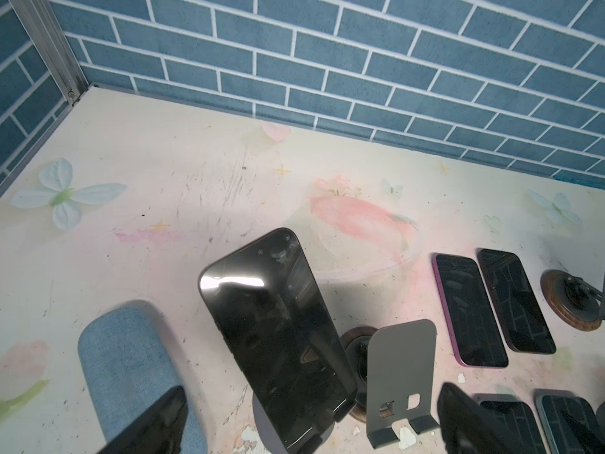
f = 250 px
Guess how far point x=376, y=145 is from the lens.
51.8 centimetres
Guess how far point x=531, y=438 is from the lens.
26.0 centimetres
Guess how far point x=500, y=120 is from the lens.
51.4 centimetres
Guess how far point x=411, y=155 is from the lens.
52.2 centimetres
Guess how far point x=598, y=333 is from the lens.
36.1 centimetres
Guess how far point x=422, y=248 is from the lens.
39.4 centimetres
